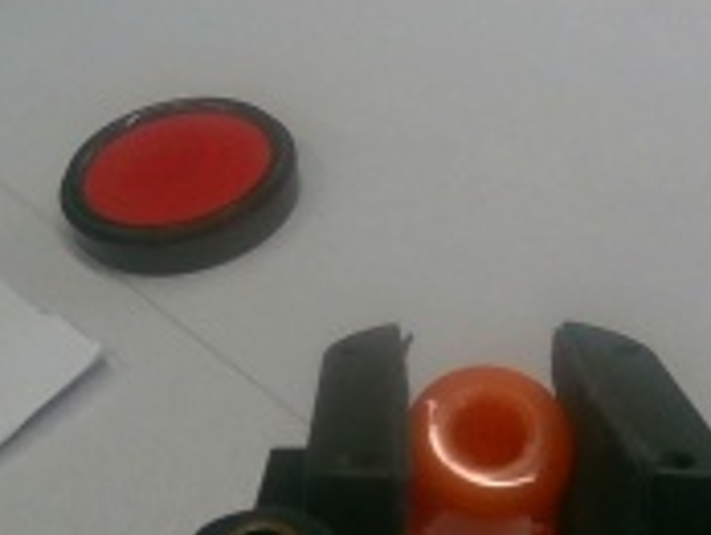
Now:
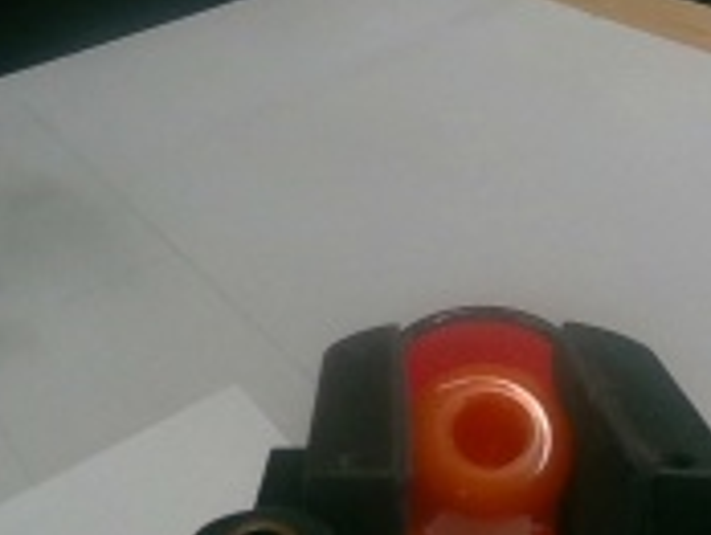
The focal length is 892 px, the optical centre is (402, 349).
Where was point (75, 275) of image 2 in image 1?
out of view
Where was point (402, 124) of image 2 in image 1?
out of view
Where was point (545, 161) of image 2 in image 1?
out of view
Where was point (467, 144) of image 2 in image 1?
out of view
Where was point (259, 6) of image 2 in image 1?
out of view
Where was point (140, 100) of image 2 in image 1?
out of view
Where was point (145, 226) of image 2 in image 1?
out of view
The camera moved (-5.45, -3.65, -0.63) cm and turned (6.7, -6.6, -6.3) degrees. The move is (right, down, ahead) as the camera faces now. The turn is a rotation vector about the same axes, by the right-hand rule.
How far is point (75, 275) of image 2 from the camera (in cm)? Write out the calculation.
Match in image 1: out of view, so can't triangulate
Depth by eye ~ 36.0 cm
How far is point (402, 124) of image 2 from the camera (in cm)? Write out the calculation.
Match in image 1: out of view, so can't triangulate
Depth by eye ~ 43.6 cm
